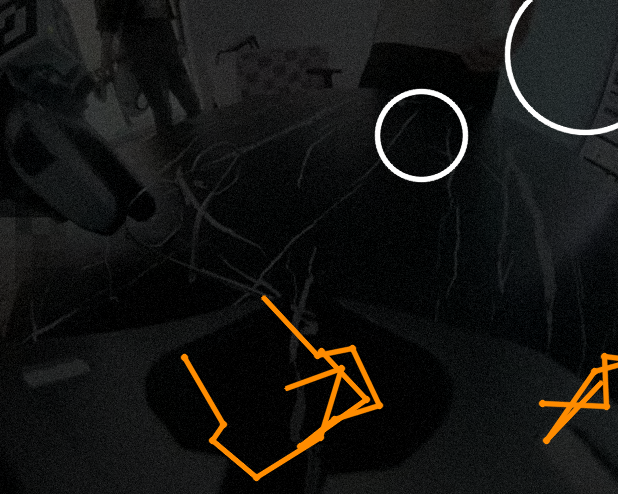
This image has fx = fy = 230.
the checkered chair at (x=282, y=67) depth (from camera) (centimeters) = 109.4
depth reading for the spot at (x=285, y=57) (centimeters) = 105.5
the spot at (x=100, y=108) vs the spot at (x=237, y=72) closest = spot at (x=237, y=72)
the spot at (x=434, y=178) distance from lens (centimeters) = 21.7
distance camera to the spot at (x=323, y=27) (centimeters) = 152.5
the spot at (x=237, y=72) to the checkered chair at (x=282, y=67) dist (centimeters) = 28.8
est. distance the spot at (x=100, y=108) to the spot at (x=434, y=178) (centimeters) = 334.2
